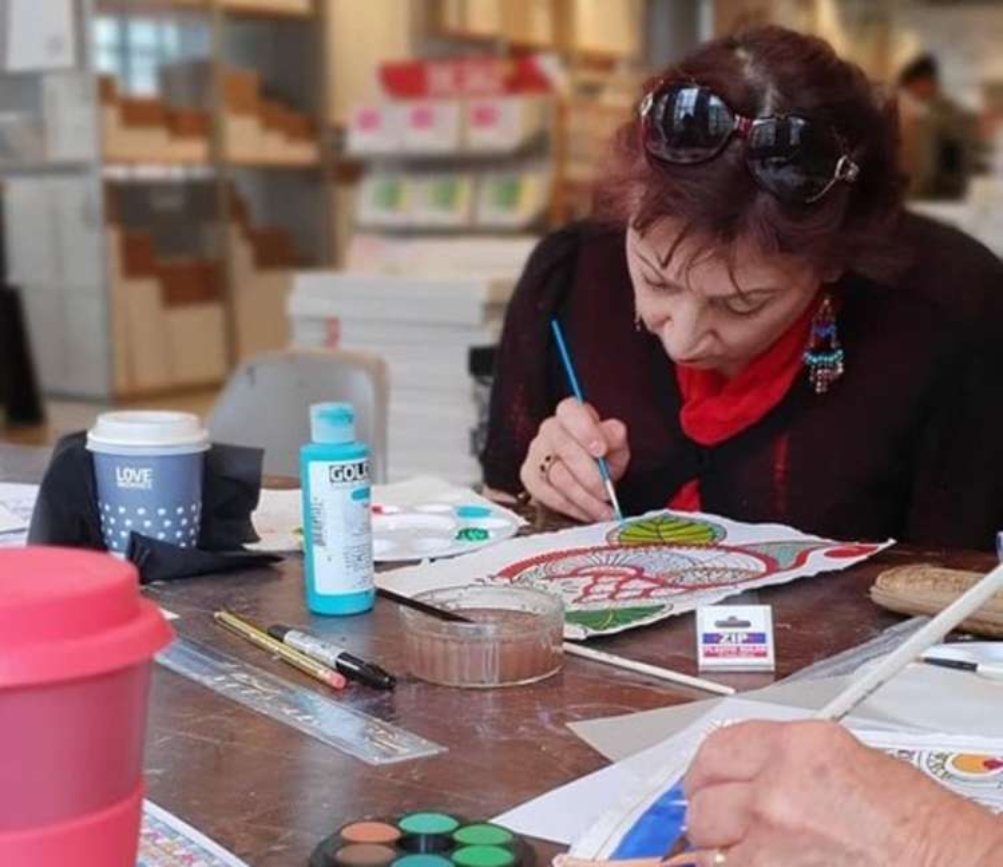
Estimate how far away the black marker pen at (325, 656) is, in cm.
138.7
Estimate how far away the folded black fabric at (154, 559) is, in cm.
160.2
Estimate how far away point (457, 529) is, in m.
1.77
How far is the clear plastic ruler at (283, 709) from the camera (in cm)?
132.7
